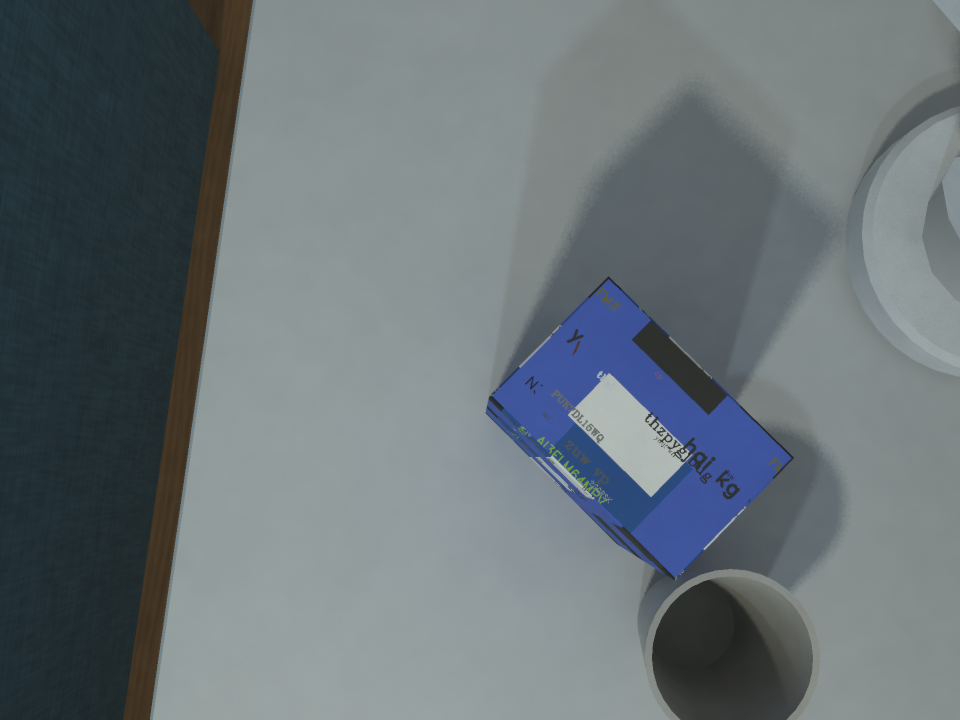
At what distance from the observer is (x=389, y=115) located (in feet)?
2.132

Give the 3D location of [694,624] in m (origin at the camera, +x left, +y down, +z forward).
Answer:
(-0.108, 0.134, 0.626)

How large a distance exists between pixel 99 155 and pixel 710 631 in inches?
25.98

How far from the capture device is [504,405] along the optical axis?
45.3cm

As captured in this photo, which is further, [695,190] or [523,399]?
[695,190]

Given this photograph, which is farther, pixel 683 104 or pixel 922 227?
pixel 683 104

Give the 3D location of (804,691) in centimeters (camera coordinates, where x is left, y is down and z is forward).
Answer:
(-13.7, 13.9, 52.1)

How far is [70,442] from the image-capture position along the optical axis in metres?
1.039

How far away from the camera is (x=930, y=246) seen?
0.603 meters

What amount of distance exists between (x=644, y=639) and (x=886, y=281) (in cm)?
21.7

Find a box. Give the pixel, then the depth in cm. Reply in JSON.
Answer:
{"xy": [636, 431], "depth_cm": 45.2}

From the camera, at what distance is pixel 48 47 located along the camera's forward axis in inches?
34.79

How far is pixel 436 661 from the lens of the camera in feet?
2.061

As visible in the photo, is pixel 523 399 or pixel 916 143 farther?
pixel 916 143

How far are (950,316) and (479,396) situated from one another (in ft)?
0.776

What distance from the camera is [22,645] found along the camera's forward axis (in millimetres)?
985

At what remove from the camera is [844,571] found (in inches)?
24.89

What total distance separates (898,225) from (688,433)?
0.225 m
